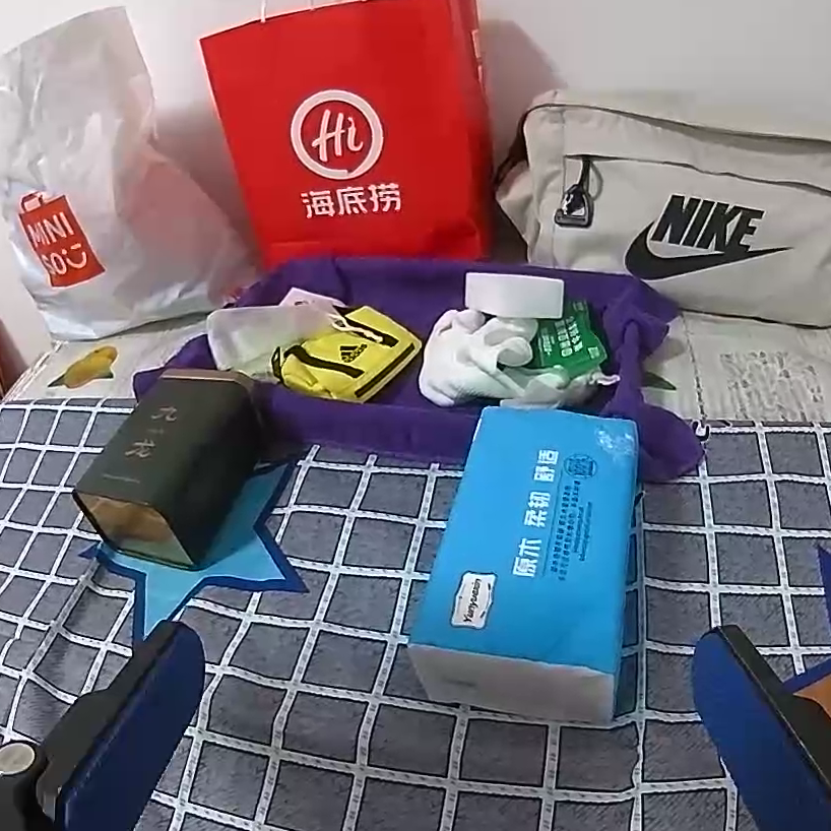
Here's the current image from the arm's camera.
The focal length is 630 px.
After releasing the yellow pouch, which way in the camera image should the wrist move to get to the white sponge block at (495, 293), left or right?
Right

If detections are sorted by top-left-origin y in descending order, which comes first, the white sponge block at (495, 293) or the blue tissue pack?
The blue tissue pack

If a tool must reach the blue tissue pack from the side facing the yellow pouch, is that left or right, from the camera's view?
Left

